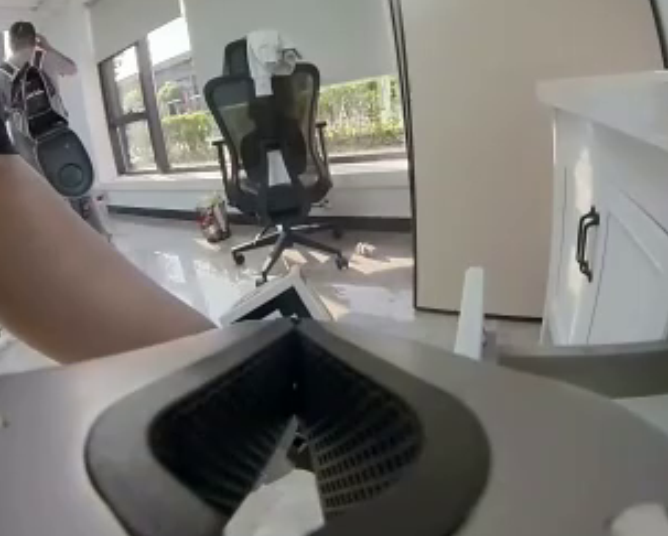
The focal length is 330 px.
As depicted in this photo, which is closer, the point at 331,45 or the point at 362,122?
the point at 331,45

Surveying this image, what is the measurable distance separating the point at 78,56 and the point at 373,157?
12.104 feet

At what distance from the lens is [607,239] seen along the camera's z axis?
1.483 feet

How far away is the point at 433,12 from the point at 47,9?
477.1 centimetres

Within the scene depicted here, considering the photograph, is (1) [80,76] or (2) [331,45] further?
(1) [80,76]

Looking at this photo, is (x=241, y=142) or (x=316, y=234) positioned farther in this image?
(x=316, y=234)

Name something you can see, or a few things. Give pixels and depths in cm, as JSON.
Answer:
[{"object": "office chair", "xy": [274, 140], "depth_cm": 139.8}]

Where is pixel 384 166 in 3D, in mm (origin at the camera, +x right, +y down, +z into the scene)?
(321, -609, 1990)

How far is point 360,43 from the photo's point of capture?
170.5 centimetres

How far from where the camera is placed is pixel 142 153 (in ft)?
10.612

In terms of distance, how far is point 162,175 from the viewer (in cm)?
309.1

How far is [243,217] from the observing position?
2440mm

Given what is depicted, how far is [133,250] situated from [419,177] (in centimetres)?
223.5

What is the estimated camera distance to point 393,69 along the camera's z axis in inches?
67.69

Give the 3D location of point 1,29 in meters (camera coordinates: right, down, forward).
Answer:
(-4.303, -2.642, 2.298)

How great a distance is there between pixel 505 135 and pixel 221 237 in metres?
1.938

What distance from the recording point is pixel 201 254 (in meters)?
2.180

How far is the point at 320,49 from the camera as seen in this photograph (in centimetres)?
181.5
